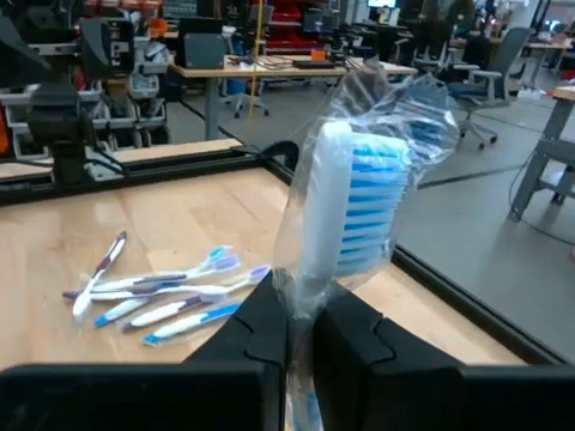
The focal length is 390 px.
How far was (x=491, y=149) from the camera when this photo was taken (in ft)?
13.24

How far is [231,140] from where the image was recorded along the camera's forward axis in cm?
93.4

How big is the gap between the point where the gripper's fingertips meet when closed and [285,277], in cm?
2.4

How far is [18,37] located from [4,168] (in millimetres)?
446

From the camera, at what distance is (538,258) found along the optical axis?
2304 mm

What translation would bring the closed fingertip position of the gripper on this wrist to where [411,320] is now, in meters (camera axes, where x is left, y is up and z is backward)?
(-0.139, -0.101, -0.343)

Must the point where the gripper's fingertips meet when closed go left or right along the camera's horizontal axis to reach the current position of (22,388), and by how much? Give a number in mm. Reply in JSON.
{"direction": "left", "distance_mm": 25}

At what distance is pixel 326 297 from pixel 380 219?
2.0 cm

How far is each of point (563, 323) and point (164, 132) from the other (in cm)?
230.7

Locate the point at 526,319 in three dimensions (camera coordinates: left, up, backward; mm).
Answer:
(-1076, -470, -1829)

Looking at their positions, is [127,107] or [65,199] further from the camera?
[127,107]

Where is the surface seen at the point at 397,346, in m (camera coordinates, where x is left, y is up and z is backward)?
(-0.018, -0.021, -0.064)

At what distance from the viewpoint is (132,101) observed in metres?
2.13

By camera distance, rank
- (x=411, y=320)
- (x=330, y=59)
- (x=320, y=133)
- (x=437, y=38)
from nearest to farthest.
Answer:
(x=320, y=133) → (x=411, y=320) → (x=330, y=59) → (x=437, y=38)

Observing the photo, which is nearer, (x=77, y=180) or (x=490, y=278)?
(x=77, y=180)

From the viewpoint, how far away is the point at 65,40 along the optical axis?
36.6 centimetres

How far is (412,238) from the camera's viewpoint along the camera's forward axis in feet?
7.67

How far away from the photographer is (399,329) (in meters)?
0.07

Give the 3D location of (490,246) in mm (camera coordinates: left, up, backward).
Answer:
(-1187, -181, -2366)

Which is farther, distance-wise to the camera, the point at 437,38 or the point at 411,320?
the point at 437,38

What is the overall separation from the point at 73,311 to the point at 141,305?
2.78 inches

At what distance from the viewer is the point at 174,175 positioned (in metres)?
0.71

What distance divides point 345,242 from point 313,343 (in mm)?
25

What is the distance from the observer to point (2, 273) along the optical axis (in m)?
0.44

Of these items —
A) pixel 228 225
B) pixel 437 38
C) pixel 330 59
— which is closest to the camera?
pixel 228 225

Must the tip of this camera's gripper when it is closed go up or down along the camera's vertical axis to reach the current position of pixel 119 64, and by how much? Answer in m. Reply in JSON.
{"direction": "up", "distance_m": 0.187}

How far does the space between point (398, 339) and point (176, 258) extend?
47.1 cm
